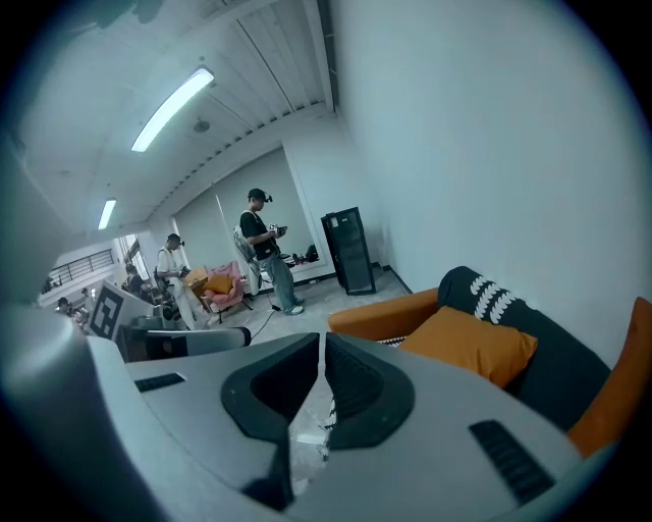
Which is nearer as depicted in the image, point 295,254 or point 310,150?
point 310,150

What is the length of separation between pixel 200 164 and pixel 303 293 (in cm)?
323.4

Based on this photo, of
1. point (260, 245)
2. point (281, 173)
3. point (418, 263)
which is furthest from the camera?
point (281, 173)

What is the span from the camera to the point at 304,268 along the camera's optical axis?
2.748 meters

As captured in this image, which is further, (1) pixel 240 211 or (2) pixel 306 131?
(1) pixel 240 211

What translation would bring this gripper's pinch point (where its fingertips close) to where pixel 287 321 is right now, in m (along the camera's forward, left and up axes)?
(1.708, 0.465, -0.739)

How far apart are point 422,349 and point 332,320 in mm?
424

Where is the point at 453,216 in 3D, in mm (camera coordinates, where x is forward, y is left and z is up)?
(570, -585, 190)

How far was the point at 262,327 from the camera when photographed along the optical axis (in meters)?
1.824

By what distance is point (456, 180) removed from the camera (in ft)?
1.560

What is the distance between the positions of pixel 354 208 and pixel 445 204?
3.457 feet

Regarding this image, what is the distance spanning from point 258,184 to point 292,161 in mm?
805

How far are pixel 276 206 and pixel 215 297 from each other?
6.161 ft

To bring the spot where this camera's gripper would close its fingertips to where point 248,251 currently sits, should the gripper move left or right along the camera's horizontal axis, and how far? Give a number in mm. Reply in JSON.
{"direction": "left", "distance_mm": 921}

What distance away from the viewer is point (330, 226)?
1761 mm

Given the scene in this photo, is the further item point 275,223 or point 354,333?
point 275,223

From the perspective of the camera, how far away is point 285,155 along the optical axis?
7.732ft

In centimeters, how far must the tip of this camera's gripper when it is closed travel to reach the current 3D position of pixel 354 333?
69.7

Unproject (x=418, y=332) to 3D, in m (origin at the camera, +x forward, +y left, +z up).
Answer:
(0.491, -0.345, -0.278)

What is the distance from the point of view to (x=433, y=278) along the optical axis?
92.2 centimetres

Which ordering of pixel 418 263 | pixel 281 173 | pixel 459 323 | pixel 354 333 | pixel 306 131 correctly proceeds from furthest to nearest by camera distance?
pixel 281 173
pixel 306 131
pixel 418 263
pixel 354 333
pixel 459 323

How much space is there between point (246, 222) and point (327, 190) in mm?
1342

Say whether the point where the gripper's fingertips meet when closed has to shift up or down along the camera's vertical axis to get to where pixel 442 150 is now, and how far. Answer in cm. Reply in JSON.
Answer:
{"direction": "up", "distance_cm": 51.5}

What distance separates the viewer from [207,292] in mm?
2139

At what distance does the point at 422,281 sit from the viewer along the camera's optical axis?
44.61 inches

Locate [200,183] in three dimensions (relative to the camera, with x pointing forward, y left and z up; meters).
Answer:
(2.512, 2.633, 1.584)

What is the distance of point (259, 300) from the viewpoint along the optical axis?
8.950ft
